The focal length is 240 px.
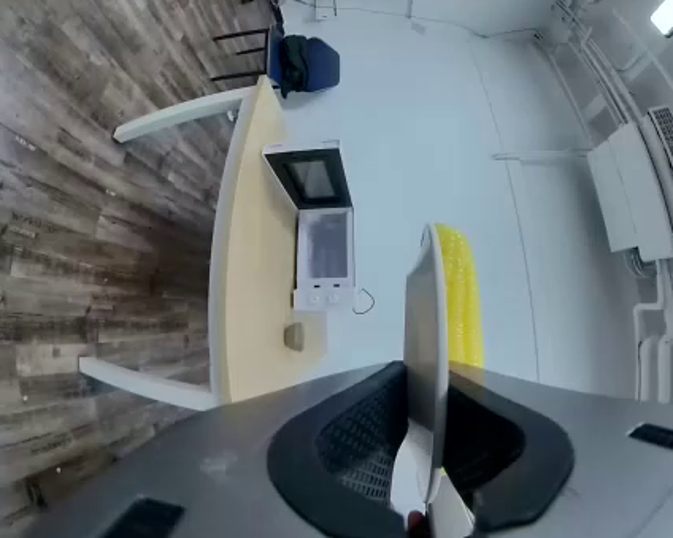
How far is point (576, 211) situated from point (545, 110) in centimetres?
96.6

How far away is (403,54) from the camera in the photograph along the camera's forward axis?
1503mm

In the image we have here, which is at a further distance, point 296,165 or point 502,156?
point 502,156

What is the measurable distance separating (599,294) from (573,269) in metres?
0.331

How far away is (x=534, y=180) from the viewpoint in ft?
4.111

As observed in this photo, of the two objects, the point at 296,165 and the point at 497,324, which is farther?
the point at 497,324

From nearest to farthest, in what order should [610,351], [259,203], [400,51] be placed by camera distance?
[259,203] → [610,351] → [400,51]

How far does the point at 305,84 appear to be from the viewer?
1.393m

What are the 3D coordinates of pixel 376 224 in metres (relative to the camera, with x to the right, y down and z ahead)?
(0.236, -0.267, 1.411)

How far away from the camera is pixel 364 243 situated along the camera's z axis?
1.414m

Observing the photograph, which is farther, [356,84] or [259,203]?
[356,84]

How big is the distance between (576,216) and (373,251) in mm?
1572

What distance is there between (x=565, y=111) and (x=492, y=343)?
2.130 metres

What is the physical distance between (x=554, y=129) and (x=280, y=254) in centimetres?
224.7

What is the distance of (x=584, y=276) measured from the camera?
1.127m

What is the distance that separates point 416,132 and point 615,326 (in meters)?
2.161

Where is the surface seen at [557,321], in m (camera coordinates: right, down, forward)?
(1.432, 0.404, 1.152)

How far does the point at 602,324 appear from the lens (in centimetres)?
106.4

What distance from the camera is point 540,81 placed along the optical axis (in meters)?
1.265

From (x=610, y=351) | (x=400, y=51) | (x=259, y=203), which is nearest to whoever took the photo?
(x=259, y=203)

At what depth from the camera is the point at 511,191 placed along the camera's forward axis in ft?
4.189

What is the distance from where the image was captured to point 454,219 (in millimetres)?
1334

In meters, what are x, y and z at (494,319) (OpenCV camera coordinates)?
(0.936, 0.338, 1.241)
